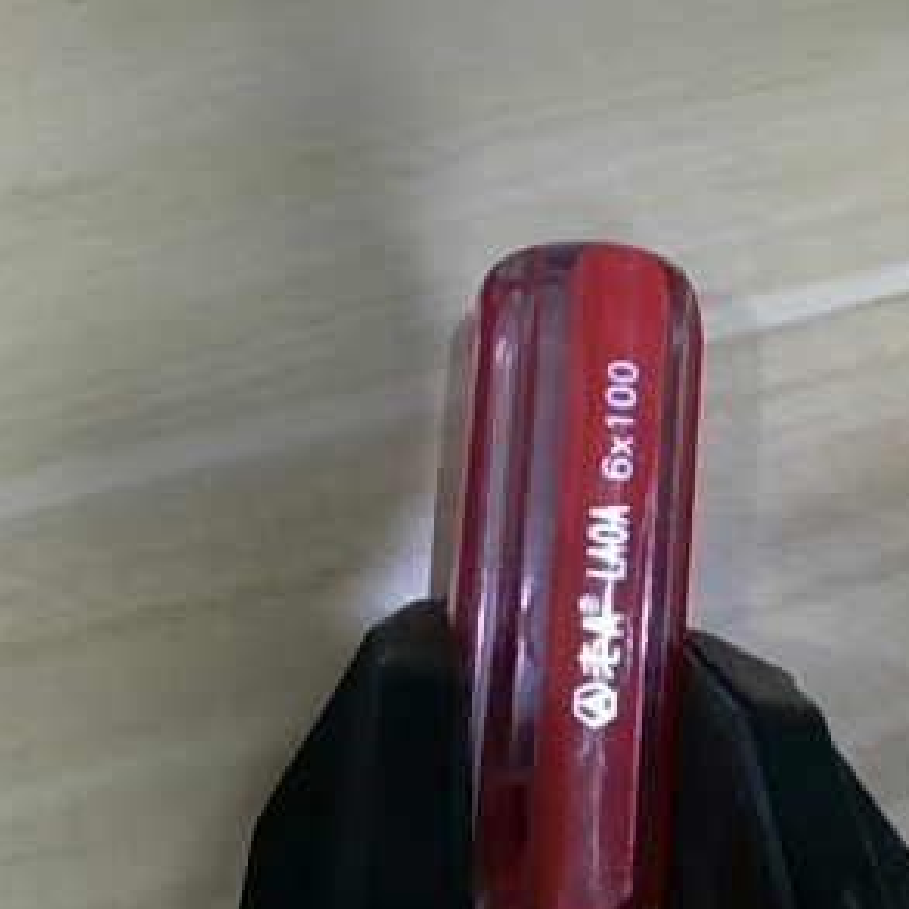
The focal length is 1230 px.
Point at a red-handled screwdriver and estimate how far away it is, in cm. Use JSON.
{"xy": [572, 625], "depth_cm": 10.7}
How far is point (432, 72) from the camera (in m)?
0.14
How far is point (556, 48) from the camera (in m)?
0.14
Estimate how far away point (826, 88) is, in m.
0.14
